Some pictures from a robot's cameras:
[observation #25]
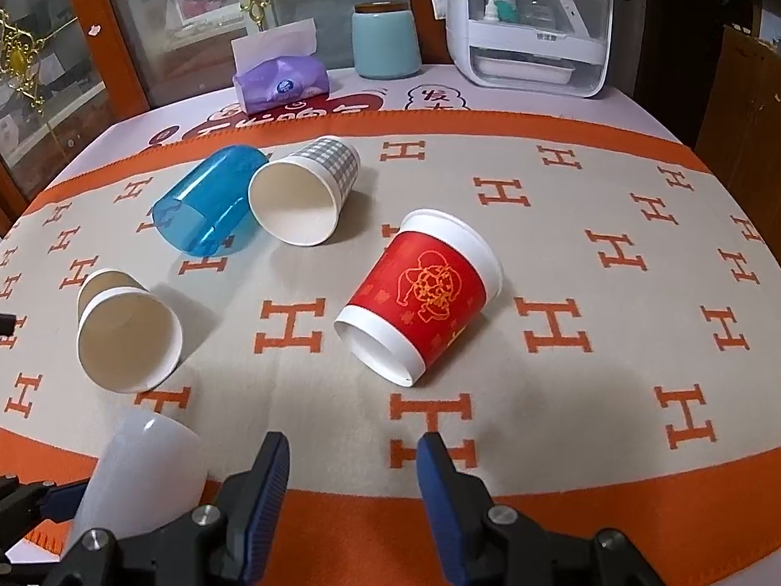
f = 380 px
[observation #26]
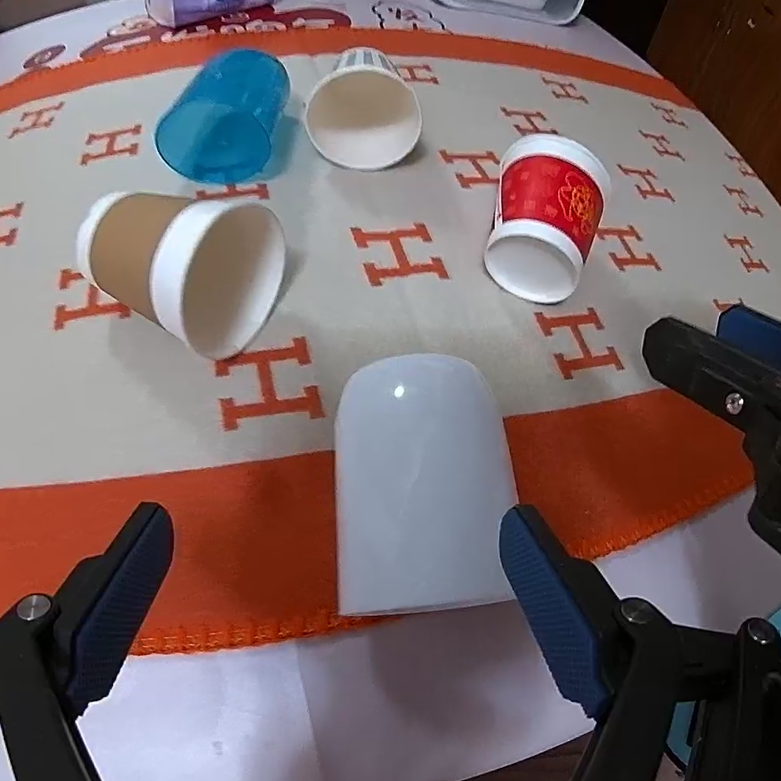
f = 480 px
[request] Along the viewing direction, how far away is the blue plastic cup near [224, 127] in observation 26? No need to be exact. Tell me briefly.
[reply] 24 cm.
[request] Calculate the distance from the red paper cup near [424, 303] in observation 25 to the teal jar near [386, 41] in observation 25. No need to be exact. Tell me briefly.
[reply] The distance is about 53 cm.
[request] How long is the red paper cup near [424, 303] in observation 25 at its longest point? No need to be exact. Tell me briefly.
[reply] Roughly 10 cm.
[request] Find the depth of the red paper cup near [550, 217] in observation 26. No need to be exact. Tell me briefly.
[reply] Looks like 21 cm.
